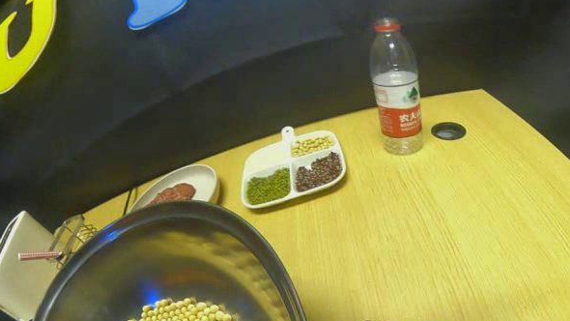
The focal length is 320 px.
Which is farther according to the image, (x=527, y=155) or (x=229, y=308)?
(x=527, y=155)

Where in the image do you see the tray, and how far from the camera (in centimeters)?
(292, 168), 46.1 centimeters

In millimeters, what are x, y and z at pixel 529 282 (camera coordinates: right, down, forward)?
(219, 114, 192)

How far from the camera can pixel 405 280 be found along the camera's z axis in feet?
0.828

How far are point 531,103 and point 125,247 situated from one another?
70.4cm

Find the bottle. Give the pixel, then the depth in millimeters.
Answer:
(397, 90), 367 millimeters

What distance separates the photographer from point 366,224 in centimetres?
33.4

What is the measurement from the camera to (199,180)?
0.553m

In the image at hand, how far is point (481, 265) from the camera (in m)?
0.232

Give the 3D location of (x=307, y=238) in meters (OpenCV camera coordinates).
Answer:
(0.026, 0.103, 0.350)

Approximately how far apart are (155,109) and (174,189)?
0.184m

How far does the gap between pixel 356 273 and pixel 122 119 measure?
546mm

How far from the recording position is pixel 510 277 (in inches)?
8.15

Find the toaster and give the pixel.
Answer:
[18,277]

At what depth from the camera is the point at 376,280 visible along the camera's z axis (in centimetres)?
26.5

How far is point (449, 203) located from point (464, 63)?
354mm

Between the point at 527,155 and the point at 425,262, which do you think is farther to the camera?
the point at 527,155

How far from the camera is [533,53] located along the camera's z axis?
42.6cm

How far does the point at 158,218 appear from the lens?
207 millimetres

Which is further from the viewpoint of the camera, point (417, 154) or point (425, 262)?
point (417, 154)
